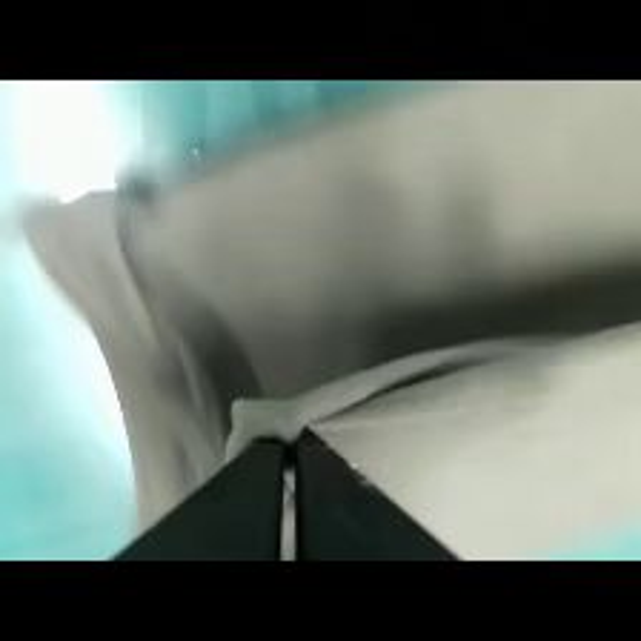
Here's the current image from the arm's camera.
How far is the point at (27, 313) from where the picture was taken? 219 millimeters.
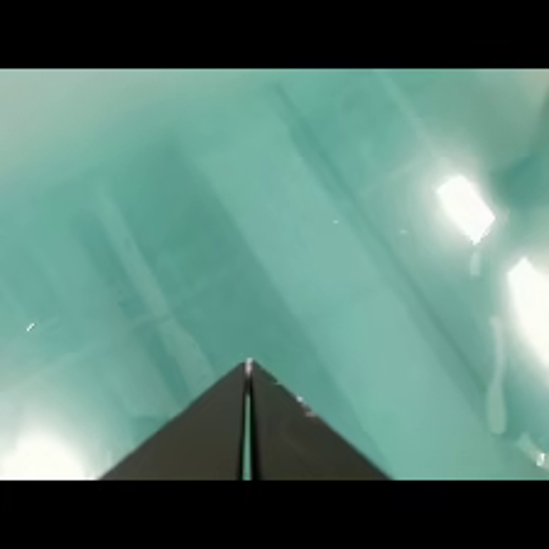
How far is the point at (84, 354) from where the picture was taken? 475 millimeters.
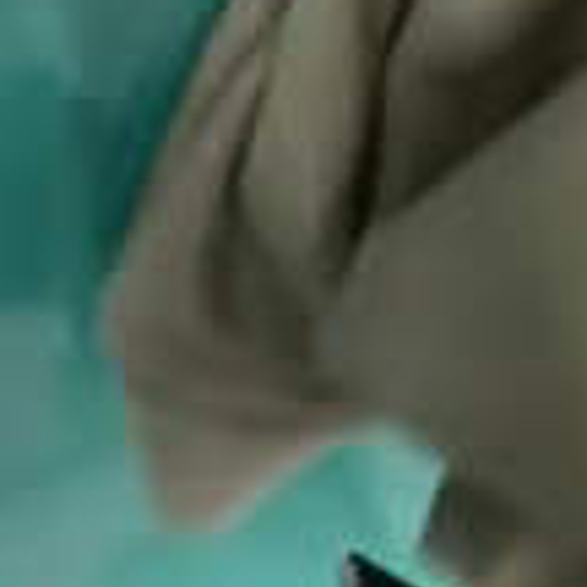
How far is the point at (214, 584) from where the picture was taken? 210 millimeters.
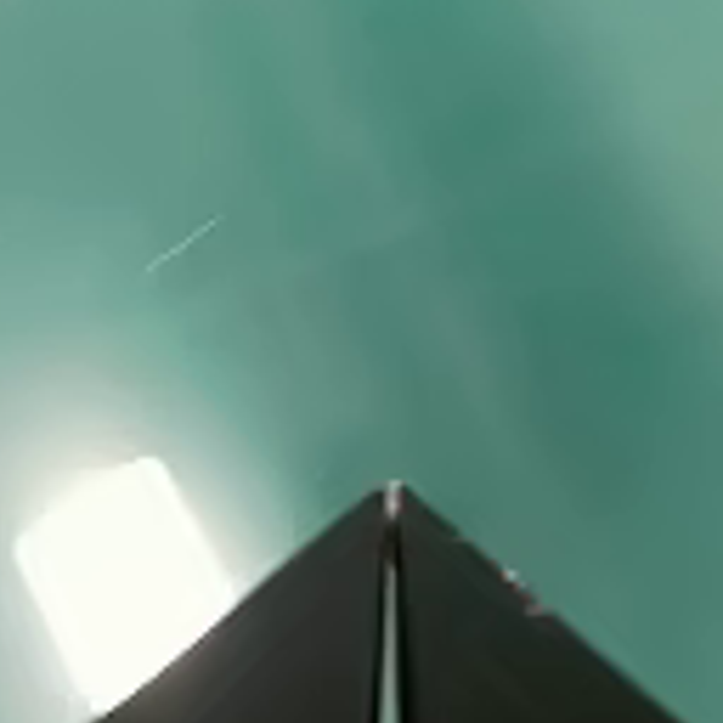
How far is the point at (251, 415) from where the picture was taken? 443 millimeters.
